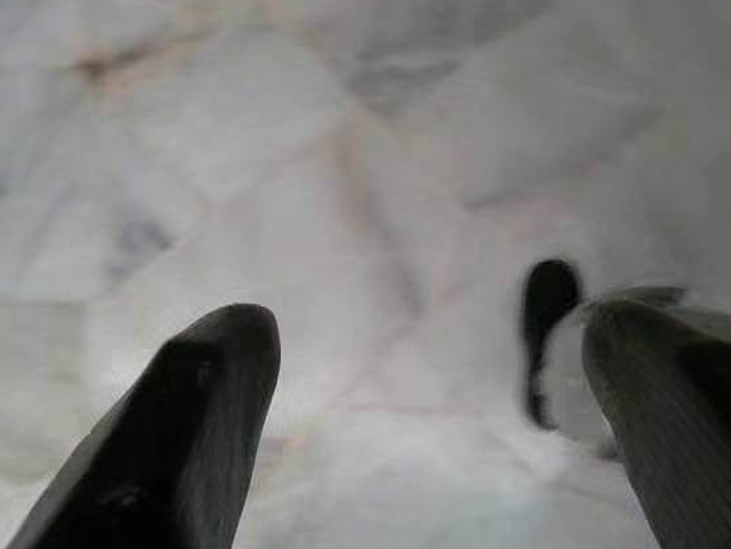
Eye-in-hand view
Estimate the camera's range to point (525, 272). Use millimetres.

approx. 619 millimetres

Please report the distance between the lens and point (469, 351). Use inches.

approx. 25 inches

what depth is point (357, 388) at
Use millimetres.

approx. 656 millimetres

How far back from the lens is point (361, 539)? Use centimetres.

approx. 65 centimetres

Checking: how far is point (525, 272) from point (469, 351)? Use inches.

approx. 4 inches

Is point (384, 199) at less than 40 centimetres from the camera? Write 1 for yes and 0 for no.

0

